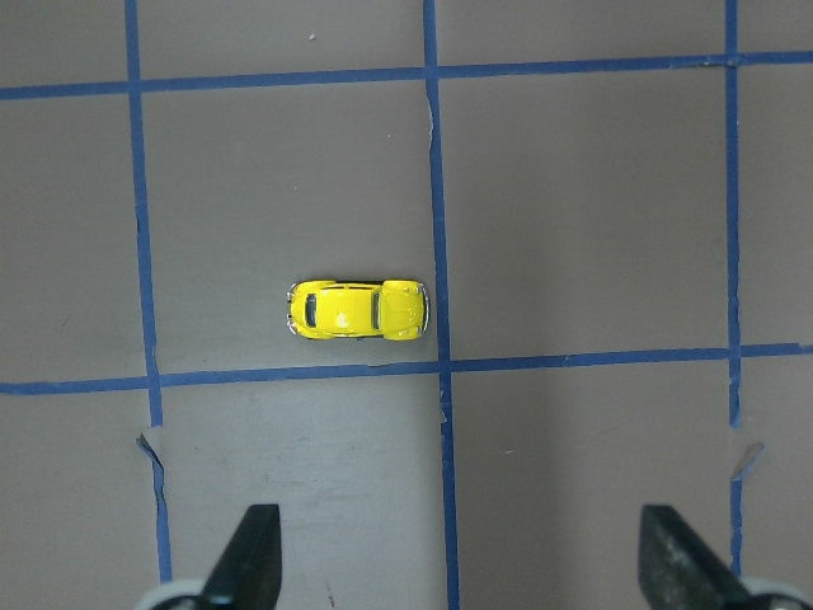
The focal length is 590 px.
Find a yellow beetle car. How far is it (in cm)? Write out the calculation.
Pixel: (325, 308)
Edge pixels: (288, 310), (428, 310)
Size in the image = 428 - 288 = 140 px
Actual size ≈ 11.4 cm
Depth = focal length * actual size / size in the image = 590 * 11.4 / 140 = 48.0 cm
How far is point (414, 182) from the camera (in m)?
0.49
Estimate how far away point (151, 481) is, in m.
0.50
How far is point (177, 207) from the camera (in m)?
0.49
